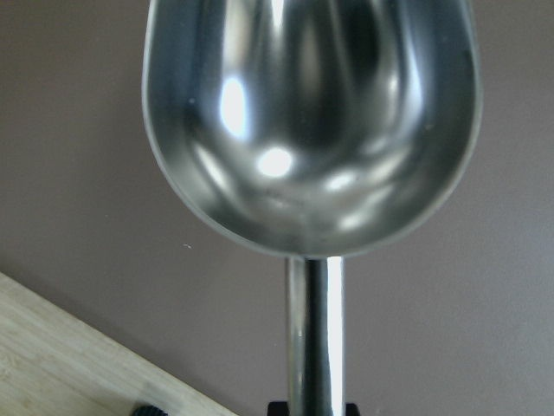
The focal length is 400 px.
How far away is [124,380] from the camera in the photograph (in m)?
0.280

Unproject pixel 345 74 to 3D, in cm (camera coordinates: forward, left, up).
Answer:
(11.8, -2.0, 3.9)

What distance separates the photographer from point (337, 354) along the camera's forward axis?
4.20 inches

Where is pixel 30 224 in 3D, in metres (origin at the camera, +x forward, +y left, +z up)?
(0.274, 0.169, -0.012)

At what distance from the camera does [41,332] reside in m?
0.273

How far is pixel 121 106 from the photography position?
26.1cm

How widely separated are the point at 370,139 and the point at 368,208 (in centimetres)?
2.2

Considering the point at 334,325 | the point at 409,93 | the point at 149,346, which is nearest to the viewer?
the point at 334,325

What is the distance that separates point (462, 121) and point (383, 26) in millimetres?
98

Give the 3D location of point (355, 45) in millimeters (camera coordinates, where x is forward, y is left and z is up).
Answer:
(122, -24, 49)

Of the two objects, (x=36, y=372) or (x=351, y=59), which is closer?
(x=351, y=59)

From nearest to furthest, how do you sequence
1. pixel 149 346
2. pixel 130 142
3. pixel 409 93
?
pixel 409 93 < pixel 130 142 < pixel 149 346

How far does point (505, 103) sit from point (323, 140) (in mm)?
203

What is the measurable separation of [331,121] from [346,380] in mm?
234

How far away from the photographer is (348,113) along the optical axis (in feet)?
0.391

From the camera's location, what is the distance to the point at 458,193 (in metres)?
0.270

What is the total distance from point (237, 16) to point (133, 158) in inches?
6.70

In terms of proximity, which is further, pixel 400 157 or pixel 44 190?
pixel 44 190

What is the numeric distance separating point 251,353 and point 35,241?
170 mm

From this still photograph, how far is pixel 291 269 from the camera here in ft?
0.351

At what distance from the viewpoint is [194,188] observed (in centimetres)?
11.3

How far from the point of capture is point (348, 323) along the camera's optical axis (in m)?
0.286

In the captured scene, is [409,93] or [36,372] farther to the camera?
[36,372]
